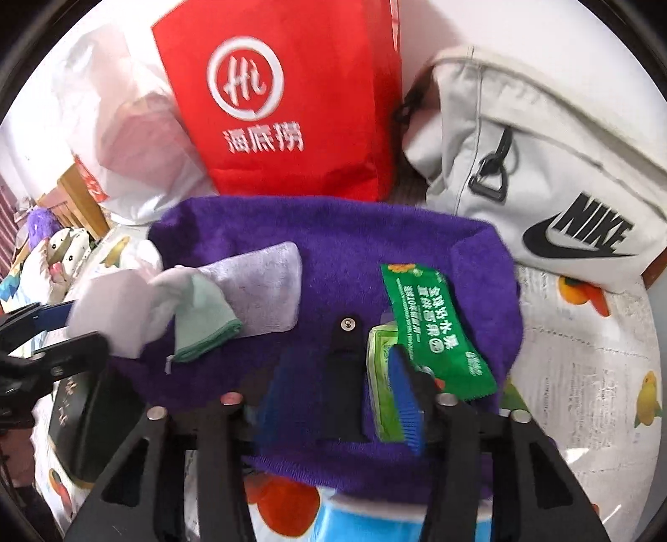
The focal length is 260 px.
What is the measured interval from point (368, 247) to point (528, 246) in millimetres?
148

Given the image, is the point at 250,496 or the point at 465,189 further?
the point at 465,189

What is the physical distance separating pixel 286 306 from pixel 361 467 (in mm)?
127

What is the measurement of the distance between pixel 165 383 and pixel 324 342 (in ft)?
0.440

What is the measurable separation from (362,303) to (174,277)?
6.02 inches

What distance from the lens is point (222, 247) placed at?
0.833 ft

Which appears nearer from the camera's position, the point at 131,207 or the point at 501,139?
the point at 501,139

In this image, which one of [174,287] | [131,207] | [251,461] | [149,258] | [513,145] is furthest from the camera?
[131,207]

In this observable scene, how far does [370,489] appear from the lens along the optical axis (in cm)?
9.3

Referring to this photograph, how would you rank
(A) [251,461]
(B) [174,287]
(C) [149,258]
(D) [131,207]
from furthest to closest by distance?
1. (D) [131,207]
2. (C) [149,258]
3. (B) [174,287]
4. (A) [251,461]

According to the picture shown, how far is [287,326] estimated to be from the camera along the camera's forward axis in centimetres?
18.4

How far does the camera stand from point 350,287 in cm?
20.7

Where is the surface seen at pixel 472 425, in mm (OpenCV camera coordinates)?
(40, 44, 57)

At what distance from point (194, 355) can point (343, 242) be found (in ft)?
0.535

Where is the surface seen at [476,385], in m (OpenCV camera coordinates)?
(0.074, 0.058, 0.109)

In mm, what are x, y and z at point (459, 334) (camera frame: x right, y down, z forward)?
(74, 37, 137)

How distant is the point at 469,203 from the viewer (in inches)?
7.46

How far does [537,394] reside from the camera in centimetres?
13.3

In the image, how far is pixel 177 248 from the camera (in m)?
0.252

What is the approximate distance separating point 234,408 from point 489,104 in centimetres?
23.7

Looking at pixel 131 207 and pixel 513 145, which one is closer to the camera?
pixel 513 145

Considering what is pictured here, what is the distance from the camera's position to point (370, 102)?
168mm

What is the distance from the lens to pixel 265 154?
0.235 meters
